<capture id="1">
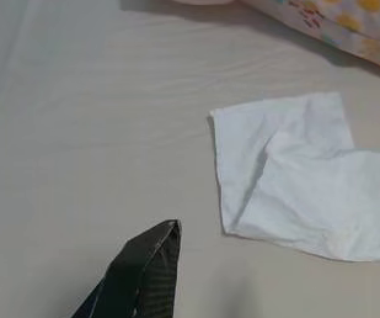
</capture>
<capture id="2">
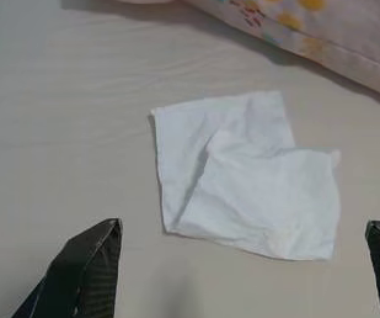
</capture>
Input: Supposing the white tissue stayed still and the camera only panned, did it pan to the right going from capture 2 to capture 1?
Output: No
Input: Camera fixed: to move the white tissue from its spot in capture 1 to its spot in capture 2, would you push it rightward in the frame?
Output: No
